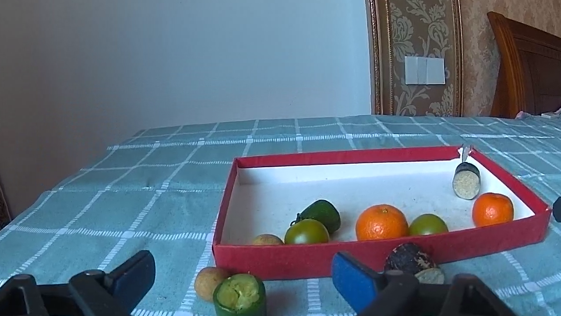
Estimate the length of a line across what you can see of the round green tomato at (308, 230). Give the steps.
True size ~ 3.2 cm
Edge pixels: (286, 232), (327, 230)
Size in pixels = sqrt((327 - 286)**2 + (232 - 230)**2) = 41 px
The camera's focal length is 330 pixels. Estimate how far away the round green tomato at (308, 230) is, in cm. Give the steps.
Depth = focal length * true size / size in pixels = 330 * 3.2 / 41 = 25.8 cm
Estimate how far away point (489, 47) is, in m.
0.973
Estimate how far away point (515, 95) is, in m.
0.893
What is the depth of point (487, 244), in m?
0.213
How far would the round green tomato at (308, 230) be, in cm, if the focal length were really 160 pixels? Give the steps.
Depth = focal length * true size / size in pixels = 160 * 3.2 / 41 = 12.5 cm
